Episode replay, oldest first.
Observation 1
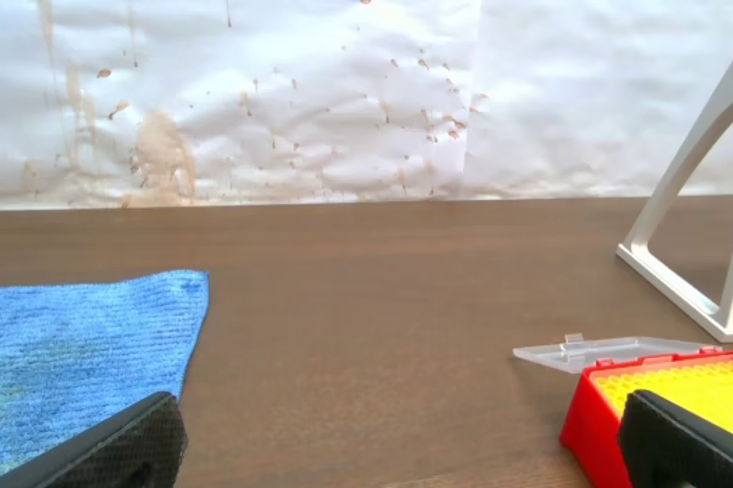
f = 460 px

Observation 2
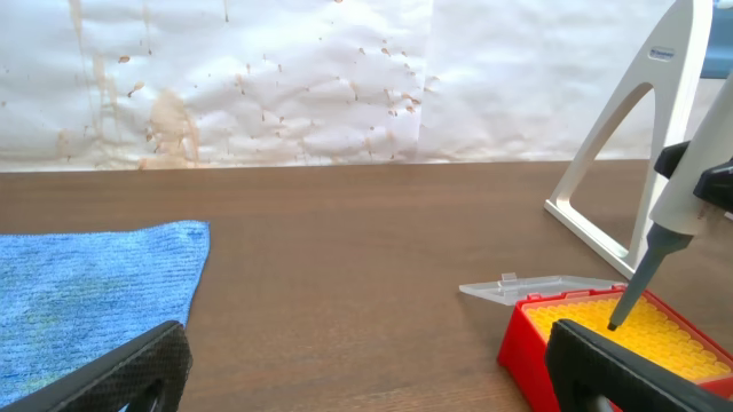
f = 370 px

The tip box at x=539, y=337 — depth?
About 0.257 m

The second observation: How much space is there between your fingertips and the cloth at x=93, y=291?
About 0.338 m

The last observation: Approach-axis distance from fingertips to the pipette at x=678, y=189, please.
About 0.131 m

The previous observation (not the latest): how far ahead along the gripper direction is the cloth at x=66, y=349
About 0.183 m

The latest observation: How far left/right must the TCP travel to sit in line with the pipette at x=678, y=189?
0.171 m right

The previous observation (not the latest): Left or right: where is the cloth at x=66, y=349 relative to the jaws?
Left

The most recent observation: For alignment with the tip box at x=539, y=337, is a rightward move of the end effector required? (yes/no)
Yes

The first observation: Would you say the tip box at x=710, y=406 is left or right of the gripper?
Right

